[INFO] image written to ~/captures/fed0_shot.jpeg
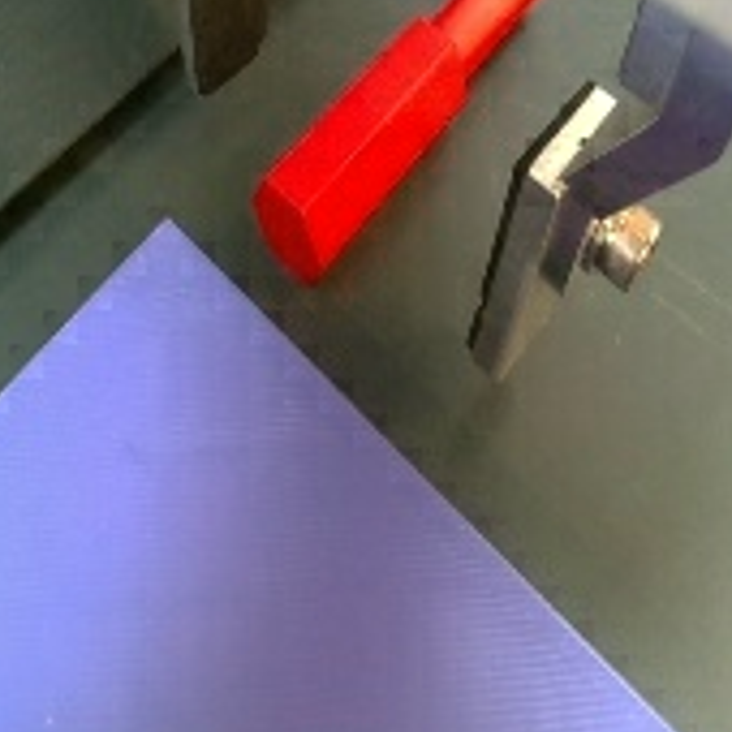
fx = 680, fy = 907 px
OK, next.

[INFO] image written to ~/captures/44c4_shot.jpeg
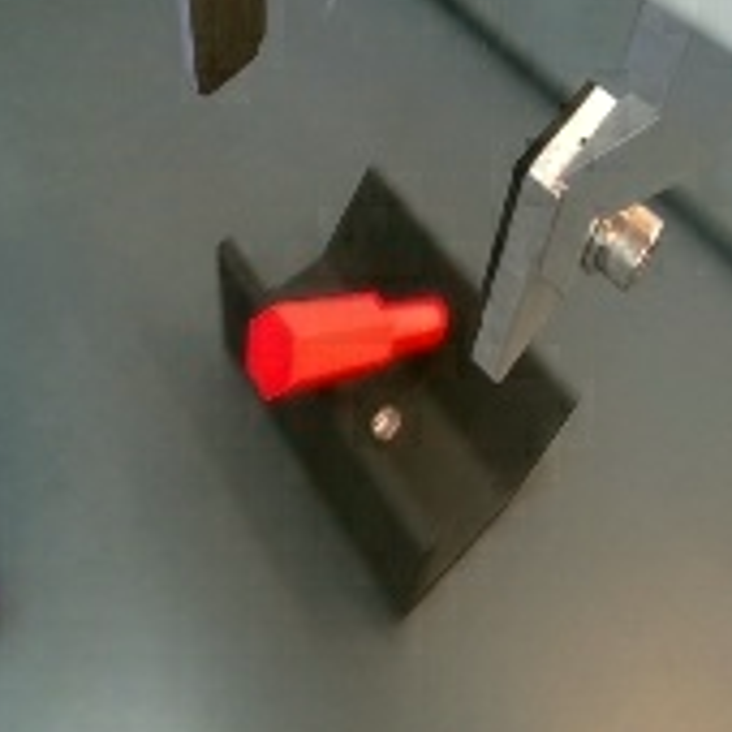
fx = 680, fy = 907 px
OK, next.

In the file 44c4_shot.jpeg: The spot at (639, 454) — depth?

30.3 centimeters

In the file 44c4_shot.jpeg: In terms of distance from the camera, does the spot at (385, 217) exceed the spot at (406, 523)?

Yes

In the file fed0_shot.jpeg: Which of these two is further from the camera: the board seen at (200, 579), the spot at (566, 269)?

The spot at (566, 269)

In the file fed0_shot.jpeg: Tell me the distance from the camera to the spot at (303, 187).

14.3 centimeters

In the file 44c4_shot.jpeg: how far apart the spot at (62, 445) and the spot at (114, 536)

3.9 centimeters

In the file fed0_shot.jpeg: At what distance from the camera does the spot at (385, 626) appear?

7.4 centimeters

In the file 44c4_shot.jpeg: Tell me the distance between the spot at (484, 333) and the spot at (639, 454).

20.1 centimeters

